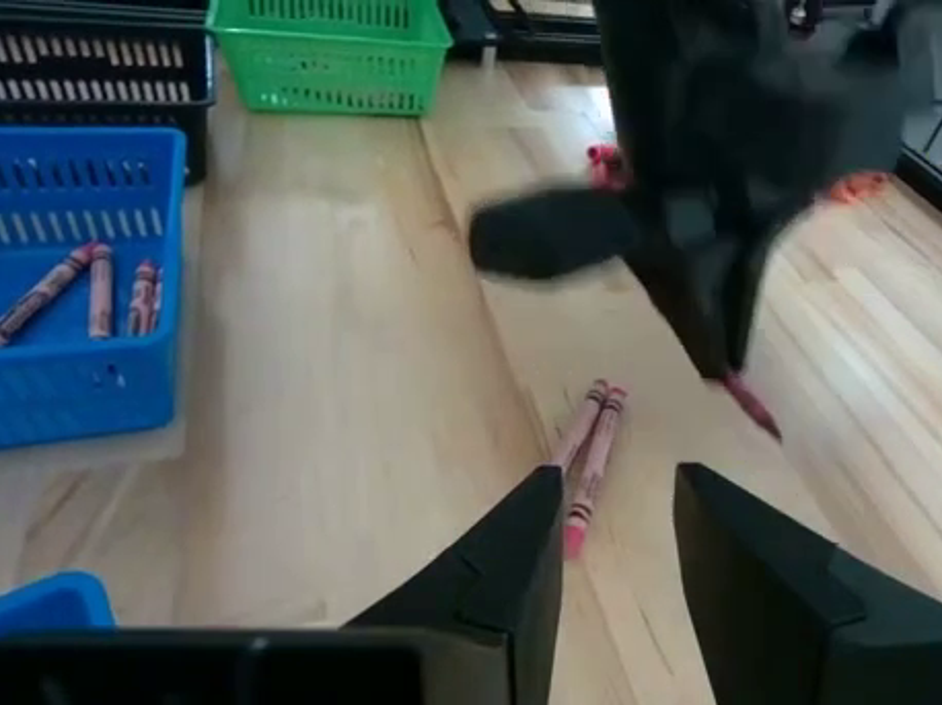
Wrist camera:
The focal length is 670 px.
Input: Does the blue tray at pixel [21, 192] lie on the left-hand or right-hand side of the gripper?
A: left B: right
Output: A
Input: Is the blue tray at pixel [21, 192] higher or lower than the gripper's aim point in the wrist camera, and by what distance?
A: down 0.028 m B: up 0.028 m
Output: B
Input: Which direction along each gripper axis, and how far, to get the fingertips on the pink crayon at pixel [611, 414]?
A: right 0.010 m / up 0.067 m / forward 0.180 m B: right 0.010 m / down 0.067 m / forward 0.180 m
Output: B
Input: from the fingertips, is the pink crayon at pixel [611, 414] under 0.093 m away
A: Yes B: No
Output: B
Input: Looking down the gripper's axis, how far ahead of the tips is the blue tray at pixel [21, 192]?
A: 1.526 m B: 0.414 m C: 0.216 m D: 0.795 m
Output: C
